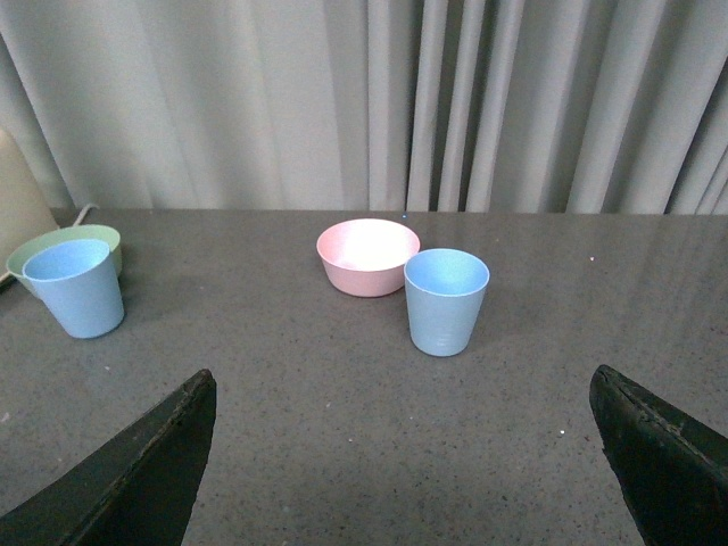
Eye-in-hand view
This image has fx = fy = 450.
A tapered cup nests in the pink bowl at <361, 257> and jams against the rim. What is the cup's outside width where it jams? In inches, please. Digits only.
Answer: 4.8
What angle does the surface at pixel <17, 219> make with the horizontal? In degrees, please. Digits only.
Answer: 89
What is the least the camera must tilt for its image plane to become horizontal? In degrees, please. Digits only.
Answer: 58
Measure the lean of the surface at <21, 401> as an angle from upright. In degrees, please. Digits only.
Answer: 90
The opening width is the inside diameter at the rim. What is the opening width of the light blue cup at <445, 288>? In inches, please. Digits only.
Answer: 2.8
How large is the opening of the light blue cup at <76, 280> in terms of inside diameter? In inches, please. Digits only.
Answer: 3.3
